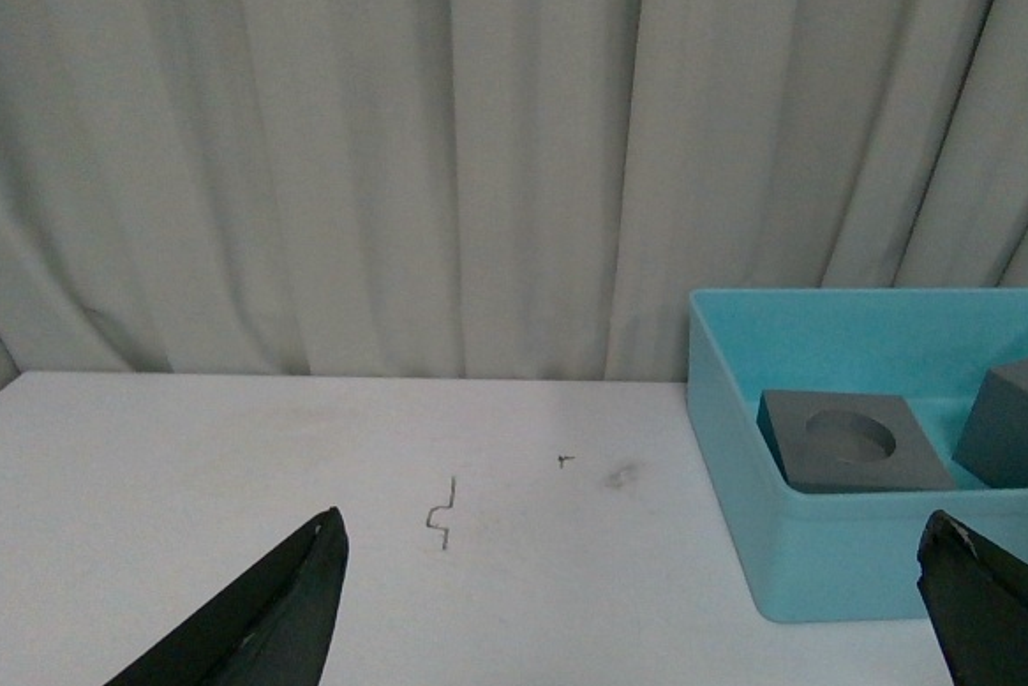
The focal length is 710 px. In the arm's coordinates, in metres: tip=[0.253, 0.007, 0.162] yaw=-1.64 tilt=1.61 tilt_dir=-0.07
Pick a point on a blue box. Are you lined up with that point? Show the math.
Blue box: pixel (824, 558)
Spot straight below the gripper: below the image
Gap right in the image ≈ 0.137 m
Gap up in the image ≈ 0.192 m
Image right, in the arm's axes = (cos(yaw), sin(yaw)) = (cos(-1.64), sin(-1.64)) = (-0.069, -0.998)
Image up, in the arm's axes = (-sin(yaw), cos(yaw)) = (0.998, -0.069)
Move = gap right · image right + gap up · image up = 0.137 · (-0.069, -0.998) + 0.192 · (0.998, -0.069) = (0.182, -0.150) m
Goal = tip + move = (0.253, 0.007) + (0.182, -0.150) = (0.435, -0.143) m
Length of the move = √(0.182² + (-0.150)²) = 0.236 m
Lined up (within 0.02 m)? 0.236 ≥ 0.02, so no
